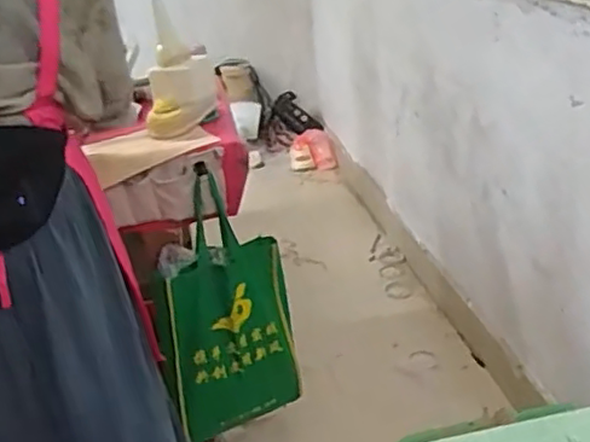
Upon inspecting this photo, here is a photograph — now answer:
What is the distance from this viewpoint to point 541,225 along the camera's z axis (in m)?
1.601

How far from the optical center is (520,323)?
1.693 m

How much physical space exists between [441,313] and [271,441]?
0.698 metres

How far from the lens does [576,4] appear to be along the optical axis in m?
1.264

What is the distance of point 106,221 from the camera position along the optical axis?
1.079 m

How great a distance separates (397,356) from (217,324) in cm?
68.0

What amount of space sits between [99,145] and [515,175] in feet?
3.155

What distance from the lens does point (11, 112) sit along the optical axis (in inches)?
36.06

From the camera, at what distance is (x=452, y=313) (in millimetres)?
2055

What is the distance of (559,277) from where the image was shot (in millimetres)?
1502

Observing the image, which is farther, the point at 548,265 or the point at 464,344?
the point at 464,344

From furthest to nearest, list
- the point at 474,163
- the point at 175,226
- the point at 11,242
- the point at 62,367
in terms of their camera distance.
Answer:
the point at 474,163 → the point at 175,226 → the point at 62,367 → the point at 11,242

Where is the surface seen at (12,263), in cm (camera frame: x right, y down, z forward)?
(-37.2, 5.7, 91.6)

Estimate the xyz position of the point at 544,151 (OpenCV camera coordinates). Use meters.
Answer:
(0.539, -0.150, 1.522)

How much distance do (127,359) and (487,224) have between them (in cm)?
113.2

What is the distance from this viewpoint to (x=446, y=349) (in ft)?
6.395

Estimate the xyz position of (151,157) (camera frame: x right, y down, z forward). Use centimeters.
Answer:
(-27.7, -12.3, 134.6)

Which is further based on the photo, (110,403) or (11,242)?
(110,403)

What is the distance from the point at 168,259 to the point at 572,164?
32.97 inches

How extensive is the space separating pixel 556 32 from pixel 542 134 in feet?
0.796

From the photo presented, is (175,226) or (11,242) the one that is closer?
(11,242)

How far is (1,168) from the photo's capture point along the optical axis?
0.900 m

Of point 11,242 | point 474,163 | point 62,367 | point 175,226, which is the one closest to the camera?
point 11,242
